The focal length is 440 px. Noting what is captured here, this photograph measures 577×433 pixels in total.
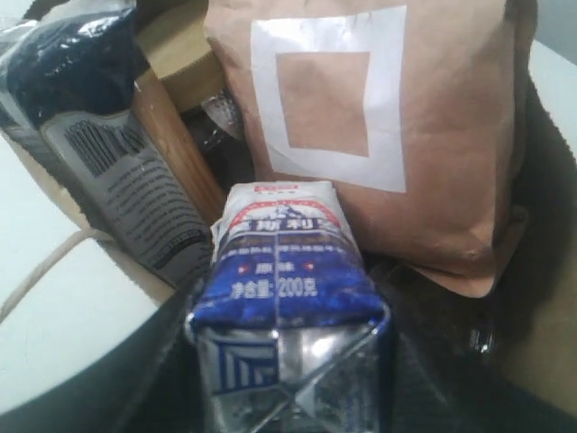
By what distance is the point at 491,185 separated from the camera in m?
0.160

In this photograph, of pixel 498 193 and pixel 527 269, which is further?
pixel 527 269

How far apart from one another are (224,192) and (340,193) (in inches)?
2.47

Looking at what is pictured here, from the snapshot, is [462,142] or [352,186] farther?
[352,186]

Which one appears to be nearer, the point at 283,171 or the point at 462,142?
the point at 462,142

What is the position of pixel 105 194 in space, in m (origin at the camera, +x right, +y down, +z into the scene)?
(-0.078, -0.001, 0.190)

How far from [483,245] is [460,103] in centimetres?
5.9

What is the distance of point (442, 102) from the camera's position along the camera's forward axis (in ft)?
0.478

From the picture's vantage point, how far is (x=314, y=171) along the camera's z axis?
7.51 inches

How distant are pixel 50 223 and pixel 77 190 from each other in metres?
0.203

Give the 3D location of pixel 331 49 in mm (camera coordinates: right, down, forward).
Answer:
(16, -53, 161)

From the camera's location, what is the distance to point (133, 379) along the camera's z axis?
2.86 inches

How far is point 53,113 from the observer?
16.8 cm

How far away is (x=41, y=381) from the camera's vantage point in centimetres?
33.4

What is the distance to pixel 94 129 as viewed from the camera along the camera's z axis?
178mm

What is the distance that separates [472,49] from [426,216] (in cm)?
6.4

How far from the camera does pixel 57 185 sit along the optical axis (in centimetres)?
17.8
